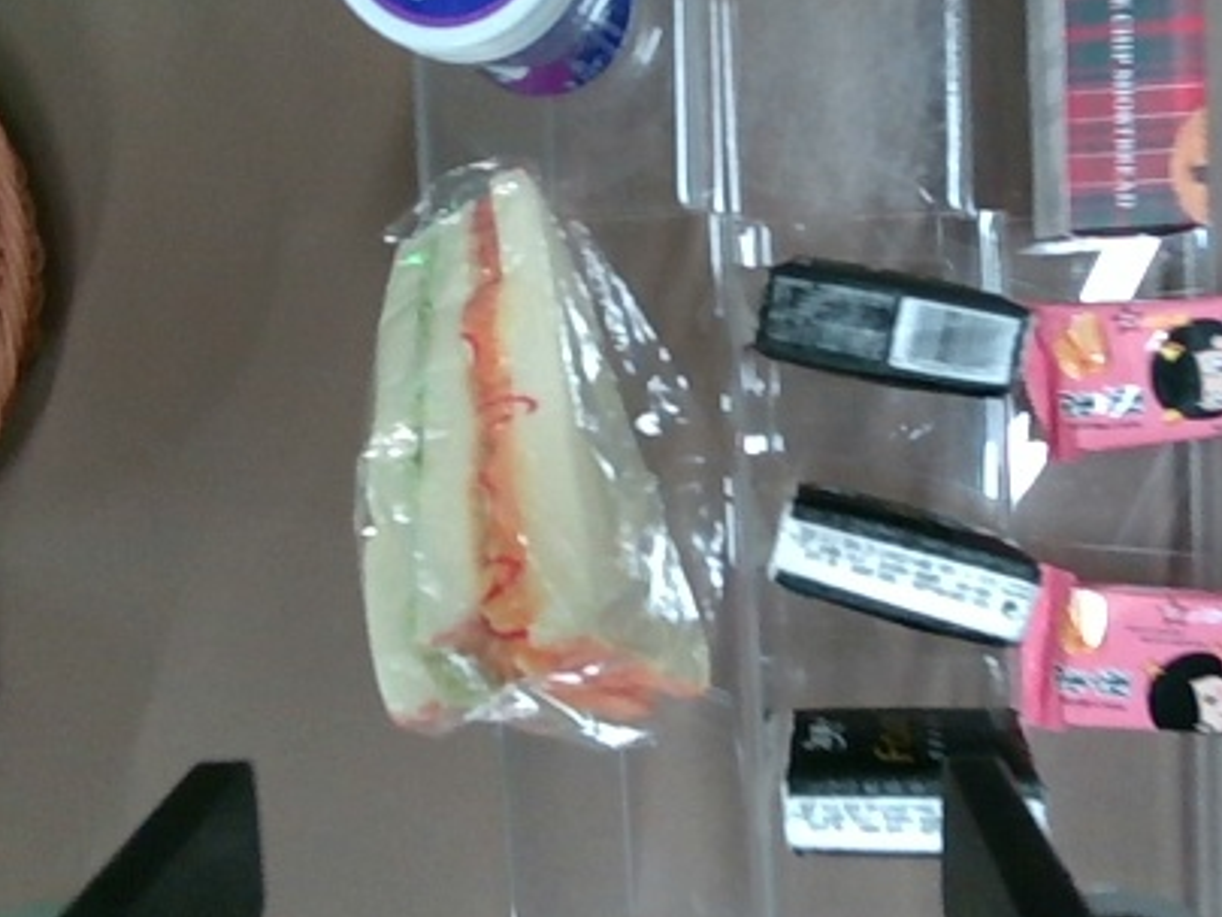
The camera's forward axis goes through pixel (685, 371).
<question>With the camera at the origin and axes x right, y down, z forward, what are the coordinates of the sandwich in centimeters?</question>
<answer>(-3.6, 2.0, 25.1)</answer>
